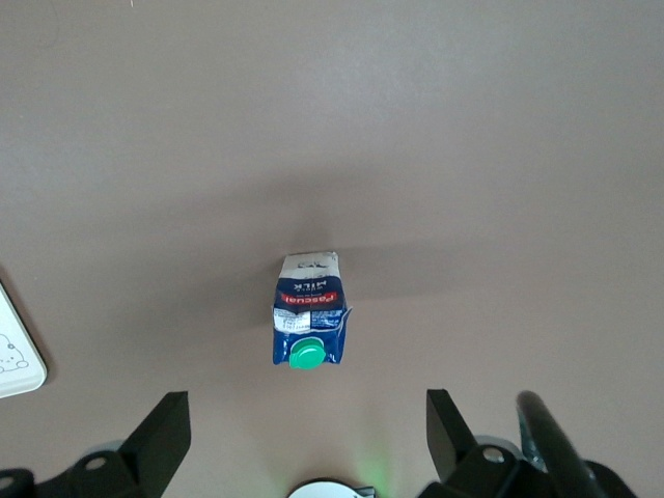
Approach-axis distance from fingertips to the dark-blue milk carton at pixel <309, 310>, please. A rough figure will do. Reply in plain English.
The along-axis distance from the fingertips to the dark-blue milk carton at pixel <309, 310> works out to 22 cm.
Is the gripper pointing at the dark-blue milk carton at pixel <309, 310> tightly enough, meaning within 1.1 cm? (yes/no)
No.
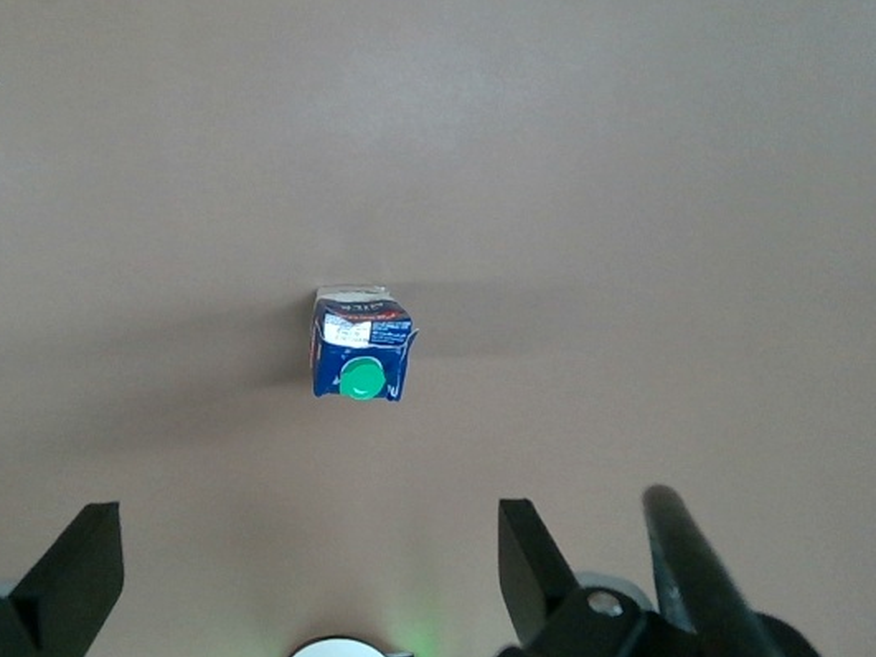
Approach-axis distance from fingertips to the dark-blue milk carton at pixel <365, 334>, please. A rough figure will do. Reply in plain English.
The along-axis distance from the fingertips to the dark-blue milk carton at pixel <365, 334> works out to 31 cm.
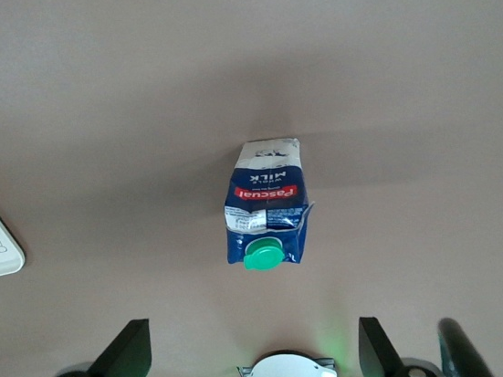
Approach-axis distance from fingertips to the dark-blue milk carton at pixel <267, 203>, please. A rough figure will do. Reply in plain English.
The along-axis distance from the fingertips to the dark-blue milk carton at pixel <267, 203> works out to 14 cm.
